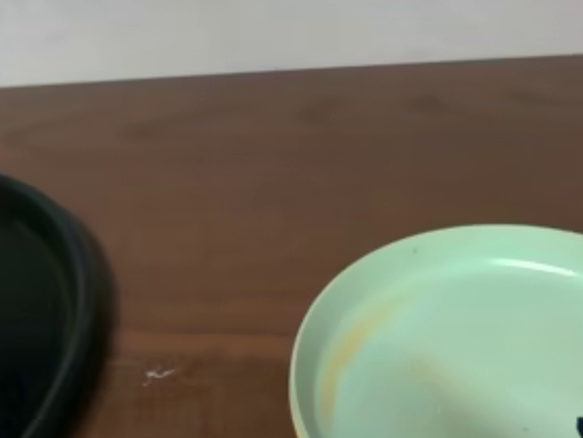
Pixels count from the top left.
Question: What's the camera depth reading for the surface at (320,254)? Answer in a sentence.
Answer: From the viewpoint of this photo, the surface at (320,254) is 38.8cm away.

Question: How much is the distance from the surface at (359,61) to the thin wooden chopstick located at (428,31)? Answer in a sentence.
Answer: I can't spot any thin wooden chopstick.

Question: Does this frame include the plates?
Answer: yes

